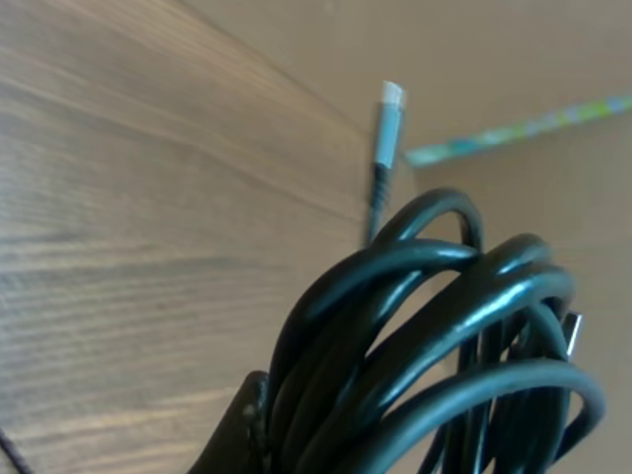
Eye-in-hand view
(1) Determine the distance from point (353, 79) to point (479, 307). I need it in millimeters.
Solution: 639
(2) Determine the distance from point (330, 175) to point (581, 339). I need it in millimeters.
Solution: 518
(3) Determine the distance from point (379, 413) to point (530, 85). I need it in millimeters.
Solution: 796
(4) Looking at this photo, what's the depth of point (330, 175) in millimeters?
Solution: 688
